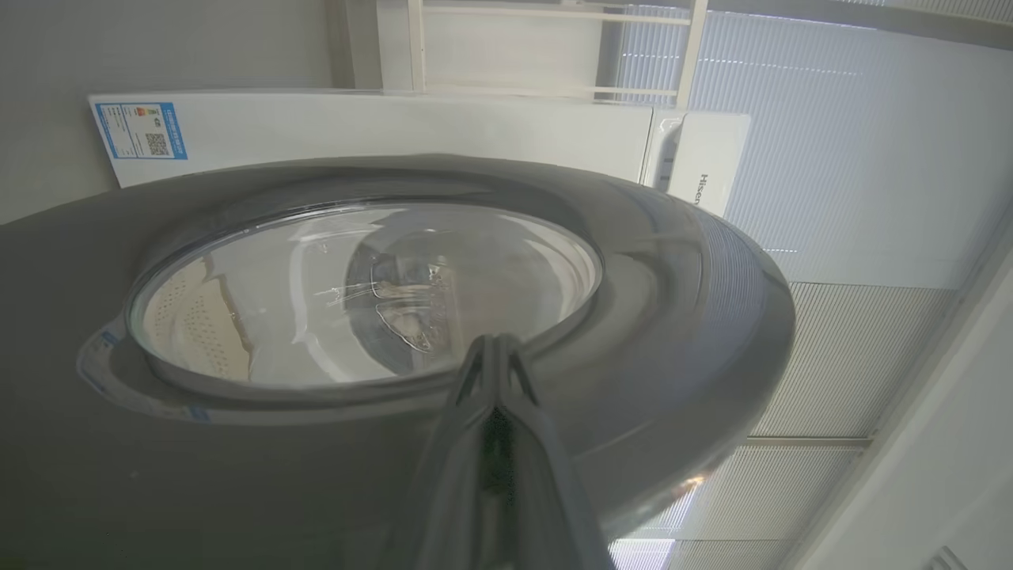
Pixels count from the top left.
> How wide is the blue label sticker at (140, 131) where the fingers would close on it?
approximately 7.1 cm
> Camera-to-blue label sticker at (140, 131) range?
approximately 46.7 cm
